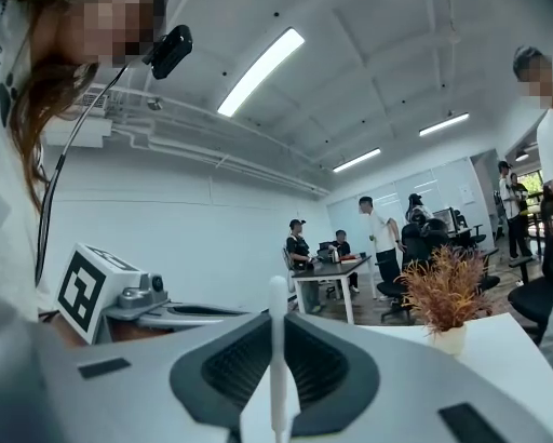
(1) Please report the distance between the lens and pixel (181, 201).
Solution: Approx. 2.40 m
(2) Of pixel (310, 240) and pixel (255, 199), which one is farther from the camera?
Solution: Pixel (310, 240)
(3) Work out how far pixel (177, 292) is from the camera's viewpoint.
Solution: Approx. 2.00 m
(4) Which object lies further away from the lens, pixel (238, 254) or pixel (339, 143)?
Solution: Pixel (339, 143)
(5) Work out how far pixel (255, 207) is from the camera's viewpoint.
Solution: Approx. 3.41 m
